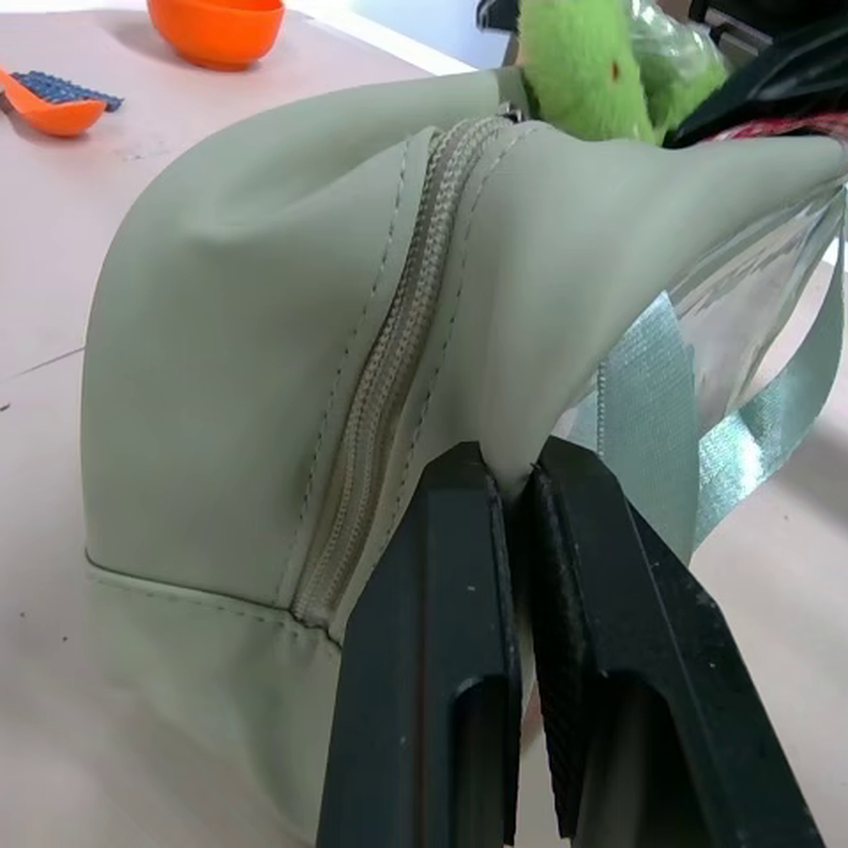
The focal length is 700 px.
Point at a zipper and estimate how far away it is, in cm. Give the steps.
Pixel: (345, 520)
Opposite edges: (298, 616), (481, 118)
Apparent size = √((481 - 298)² + (616 - 118)²) = 531 px
Physical size ≈ 8.8 cm
Distance from the camera = focal length · physical size / apparent size = 700 · 8.8 / 531 = 11.6 cm
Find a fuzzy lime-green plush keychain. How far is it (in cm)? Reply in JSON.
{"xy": [601, 92], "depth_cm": 14.0}
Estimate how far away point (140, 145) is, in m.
0.407
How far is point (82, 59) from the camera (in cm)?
48.3
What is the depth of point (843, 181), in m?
0.152
